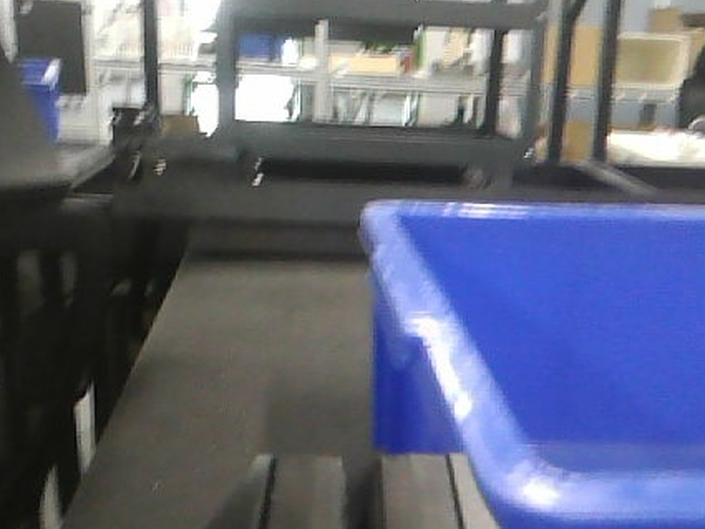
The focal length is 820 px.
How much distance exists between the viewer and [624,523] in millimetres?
202

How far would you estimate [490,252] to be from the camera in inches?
20.78

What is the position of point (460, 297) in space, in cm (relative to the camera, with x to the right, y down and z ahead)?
(7.0, 2.2, 53.2)

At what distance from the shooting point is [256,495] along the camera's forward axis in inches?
3.80

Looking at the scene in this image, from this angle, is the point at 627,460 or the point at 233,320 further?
the point at 233,320

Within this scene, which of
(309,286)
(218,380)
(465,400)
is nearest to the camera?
(465,400)

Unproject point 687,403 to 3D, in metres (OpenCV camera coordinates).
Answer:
(0.229, 0.095, 0.564)

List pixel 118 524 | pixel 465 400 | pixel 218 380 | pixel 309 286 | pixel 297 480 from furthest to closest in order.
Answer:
pixel 309 286 > pixel 218 380 > pixel 118 524 > pixel 465 400 > pixel 297 480

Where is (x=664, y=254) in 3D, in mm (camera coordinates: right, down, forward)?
(202, -6, 534)

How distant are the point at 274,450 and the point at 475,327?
0.160 meters

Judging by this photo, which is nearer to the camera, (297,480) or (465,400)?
(297,480)

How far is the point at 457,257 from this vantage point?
1.729 feet

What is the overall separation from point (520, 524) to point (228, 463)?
368 millimetres

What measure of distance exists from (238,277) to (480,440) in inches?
28.54

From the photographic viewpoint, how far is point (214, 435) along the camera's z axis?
581 mm

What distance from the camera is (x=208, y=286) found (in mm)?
909

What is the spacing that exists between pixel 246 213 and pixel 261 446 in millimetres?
484

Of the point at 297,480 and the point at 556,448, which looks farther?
the point at 556,448

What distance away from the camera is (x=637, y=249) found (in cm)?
53.2

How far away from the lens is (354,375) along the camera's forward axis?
689 millimetres

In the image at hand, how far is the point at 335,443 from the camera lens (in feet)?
1.870

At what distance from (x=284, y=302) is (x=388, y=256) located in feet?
1.512

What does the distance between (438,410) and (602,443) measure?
1.123ft
